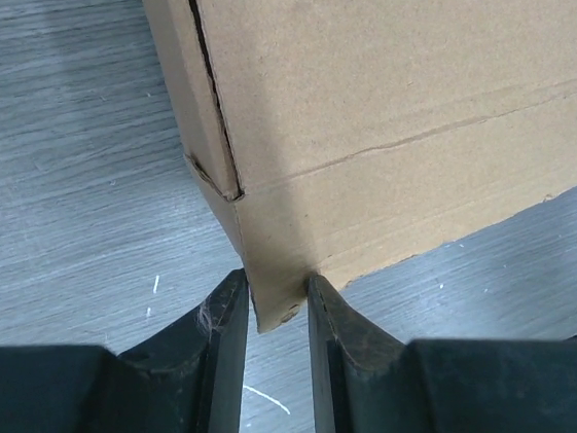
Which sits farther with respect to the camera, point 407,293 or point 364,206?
point 407,293

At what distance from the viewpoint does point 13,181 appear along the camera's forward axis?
164 millimetres

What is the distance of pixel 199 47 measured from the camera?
0.349 ft

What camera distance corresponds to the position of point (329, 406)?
7.5 cm

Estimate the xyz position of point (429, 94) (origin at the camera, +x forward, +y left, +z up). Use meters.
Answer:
(0.138, -0.048, 0.041)

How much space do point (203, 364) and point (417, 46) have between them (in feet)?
0.379

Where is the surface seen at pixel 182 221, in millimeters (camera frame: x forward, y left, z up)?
(199, 53, -3)

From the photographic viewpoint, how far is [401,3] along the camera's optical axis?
124 millimetres

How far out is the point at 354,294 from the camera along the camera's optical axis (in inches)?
10.38

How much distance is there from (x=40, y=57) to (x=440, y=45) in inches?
5.73

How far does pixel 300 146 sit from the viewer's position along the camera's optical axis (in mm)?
127

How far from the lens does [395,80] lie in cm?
13.2

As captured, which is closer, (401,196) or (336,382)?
(336,382)

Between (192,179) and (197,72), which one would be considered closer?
(197,72)

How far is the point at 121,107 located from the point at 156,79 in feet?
0.062

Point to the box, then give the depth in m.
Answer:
(383, 73), 0.129 m

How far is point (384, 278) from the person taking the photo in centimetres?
26.9

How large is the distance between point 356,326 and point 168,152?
0.128m
